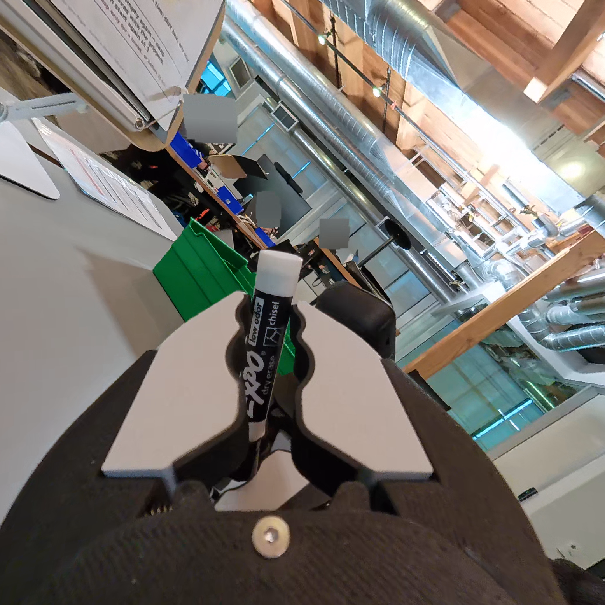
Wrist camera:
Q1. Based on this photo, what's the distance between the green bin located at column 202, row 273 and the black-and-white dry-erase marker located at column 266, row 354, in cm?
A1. approx. 32.6 cm

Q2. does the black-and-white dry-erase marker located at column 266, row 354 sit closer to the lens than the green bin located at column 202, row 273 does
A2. yes

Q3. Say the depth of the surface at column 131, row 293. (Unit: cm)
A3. approx. 36.8 cm

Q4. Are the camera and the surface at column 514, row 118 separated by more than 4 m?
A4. no

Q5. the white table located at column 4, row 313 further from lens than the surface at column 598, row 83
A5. no

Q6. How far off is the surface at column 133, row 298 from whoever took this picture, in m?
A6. approx. 0.364 m

